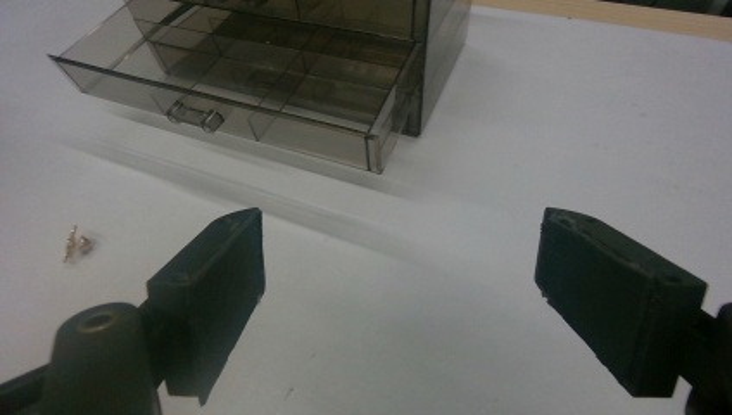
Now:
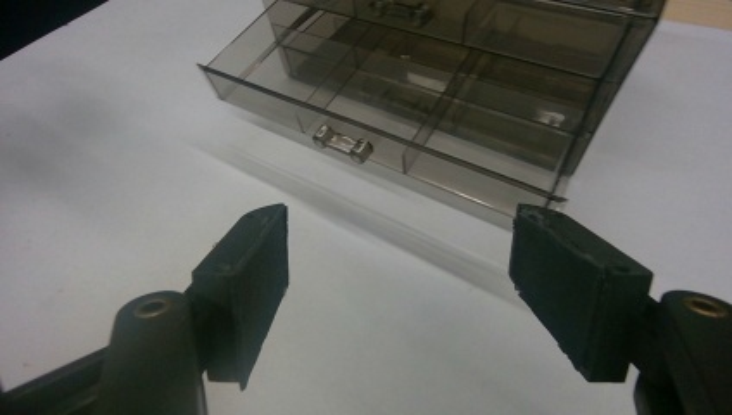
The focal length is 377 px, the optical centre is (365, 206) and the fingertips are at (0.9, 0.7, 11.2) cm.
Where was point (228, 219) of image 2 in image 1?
[97, 208]
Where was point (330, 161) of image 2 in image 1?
[201, 144]
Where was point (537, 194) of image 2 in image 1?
[355, 135]
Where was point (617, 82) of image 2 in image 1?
[423, 41]
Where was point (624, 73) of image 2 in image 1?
[425, 32]
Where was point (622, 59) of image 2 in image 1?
[419, 20]
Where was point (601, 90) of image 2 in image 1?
[413, 51]
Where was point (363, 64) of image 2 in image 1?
[227, 52]
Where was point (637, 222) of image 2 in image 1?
[478, 168]
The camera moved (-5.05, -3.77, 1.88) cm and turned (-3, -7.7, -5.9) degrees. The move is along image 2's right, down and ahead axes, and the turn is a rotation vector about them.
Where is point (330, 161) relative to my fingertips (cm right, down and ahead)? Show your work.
Match in image 1: (201, 144)
Lens distortion: small
With the camera's turn undone = (201, 144) rotated by (3, 7.7, 5.9) degrees = (265, 113)
Shift in x = 265 - 330 = -65 px
Pixels from centre = 265 - 365 = -100 px
Depth = (focal length * move right - pixels from centre * move ahead) / shift = (377 * (-5.05) - (-100) * 1.88) / (-65) = (-1903.85 - (-188)) / (-65) = -1715.85 / (-65) = 26.4 cm
Right of the camera = (x - centre x) * depth / focal length = (330 - 365) * 26.4 / 377 = -2.5 cm
Down from the camera = (y - centre y) * depth / focal length = (161 - 206) * 26.4 / 377 = -3.2 cm
From the fingertips = (right, down, depth) - fingertips = (-2.5, -3.2, 26.4) - (0.9, 0.7, 11.2) = (-3.4, -3.9, 15.2) cm
Between the fingers? no
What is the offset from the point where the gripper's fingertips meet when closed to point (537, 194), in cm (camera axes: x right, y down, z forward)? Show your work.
Match in image 1: (355, 135)
Lens distortion: small
With the camera's turn undone = (355, 135) rotated by (3, 7.7, 5.9) degrees = (414, 116)
Shift in x = 414 - 537 = -123 px
Pixels from centre = 414 - 365 = 49 px
Depth = (focal length * move right - pixels from centre * move ahead) / shift = (377 * (-5.05) - 49 * 1.88) / (-123) = (-1903.85 - 92.12) / (-123) = -1995.97 / (-123) = 16.2 cm
Right of the camera = (x - centre x) * depth / focal length = (537 - 365) * 16.2 / 377 = 7.4 cm
Down from the camera = (y - centre y) * depth / focal length = (194 - 206) * 16.2 / 377 = -0.5 cm
From the fingertips = (right, down, depth) - fingertips = (7.4, -0.5, 16.2) - (0.9, 0.7, 11.2) = (6.5, -1.2, 5.0) cm
Between the fingers? no
